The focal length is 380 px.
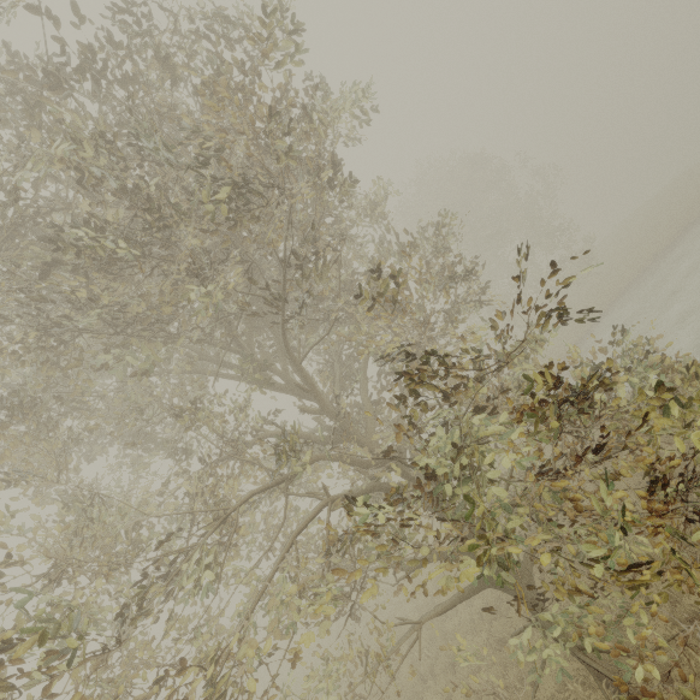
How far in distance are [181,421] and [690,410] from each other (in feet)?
20.9

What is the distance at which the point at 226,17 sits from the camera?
550cm

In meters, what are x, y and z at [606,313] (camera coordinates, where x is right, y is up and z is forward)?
(16.49, 2.35, 24.51)

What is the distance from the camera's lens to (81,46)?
5.06 m

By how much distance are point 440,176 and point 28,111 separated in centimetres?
3331

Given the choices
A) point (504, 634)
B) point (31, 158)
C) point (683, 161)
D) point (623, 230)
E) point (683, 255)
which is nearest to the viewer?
point (31, 158)

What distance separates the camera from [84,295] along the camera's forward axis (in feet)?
15.2

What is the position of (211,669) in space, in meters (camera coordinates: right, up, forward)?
(-1.55, -3.57, 4.34)

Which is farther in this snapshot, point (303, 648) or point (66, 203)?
point (303, 648)

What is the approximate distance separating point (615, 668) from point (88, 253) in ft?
35.6

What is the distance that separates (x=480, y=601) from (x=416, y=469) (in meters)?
9.28

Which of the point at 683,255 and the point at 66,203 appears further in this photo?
the point at 683,255

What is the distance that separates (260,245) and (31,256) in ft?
12.5

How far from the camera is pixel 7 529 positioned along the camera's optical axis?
4.82 metres

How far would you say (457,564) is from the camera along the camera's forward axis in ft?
8.71

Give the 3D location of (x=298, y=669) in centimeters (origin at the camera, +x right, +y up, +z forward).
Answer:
(-260, -1632, 1980)

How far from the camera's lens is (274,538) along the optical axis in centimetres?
621

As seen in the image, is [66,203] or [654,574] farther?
[66,203]

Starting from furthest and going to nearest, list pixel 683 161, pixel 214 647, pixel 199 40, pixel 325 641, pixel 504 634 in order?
pixel 683 161, pixel 325 641, pixel 504 634, pixel 199 40, pixel 214 647

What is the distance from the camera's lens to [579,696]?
7001 millimetres

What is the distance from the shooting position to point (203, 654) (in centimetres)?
494

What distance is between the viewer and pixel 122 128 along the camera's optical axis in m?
5.68
